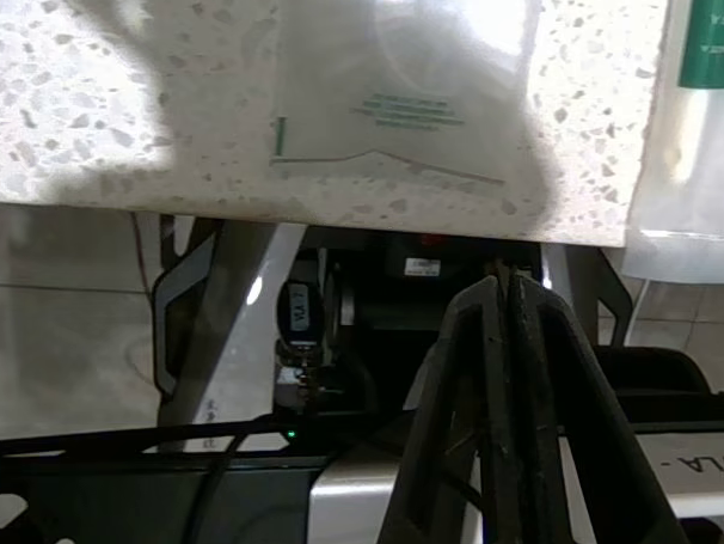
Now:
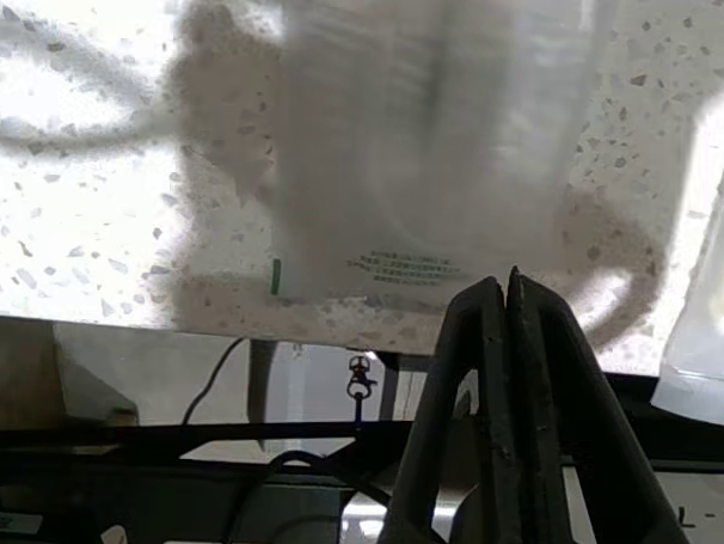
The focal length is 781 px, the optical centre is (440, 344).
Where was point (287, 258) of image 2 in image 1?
[292, 116]
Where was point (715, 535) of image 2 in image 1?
[673, 478]
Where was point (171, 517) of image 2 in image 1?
[125, 523]
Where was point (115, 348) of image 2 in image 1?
out of view
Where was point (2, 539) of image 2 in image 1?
out of view
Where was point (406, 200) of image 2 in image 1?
[399, 55]
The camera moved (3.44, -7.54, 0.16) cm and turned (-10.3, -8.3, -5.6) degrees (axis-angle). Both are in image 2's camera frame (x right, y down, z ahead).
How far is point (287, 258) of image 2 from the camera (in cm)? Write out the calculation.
In image 1: (292, 116)
Lens distortion: small
Corrected for the turn = (292, 116) rotated by (10.3, 8.3, 5.6) degrees = (432, -51)
Shift in y = -51 - 258 = -309 px
Pixels from centre = -51 - 344 = -395 px
Depth = (focal length * move down - pixels from centre * move ahead) / shift = (781 * (-7.54) - (-395) * 0.16) / (-309) = (-5888.74 - (-63.2)) / (-309) = -5825.54 / (-309) = 18.9 cm
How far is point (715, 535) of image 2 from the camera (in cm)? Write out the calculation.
In image 1: (673, 478)
Lens distortion: small
Corrected for the turn = (673, 478) rotated by (10.3, 8.3, 5.6) degrees = (789, 368)
Shift in y = 368 - 535 = -167 px
Pixels from centre = 368 - 344 = 24 px
Depth = (focal length * move down - pixels from centre * move ahead) / shift = (781 * (-7.54) - 24 * 0.16) / (-167) = (-5888.74 - 3.84) / (-167) = -5892.58 / (-167) = 35.3 cm
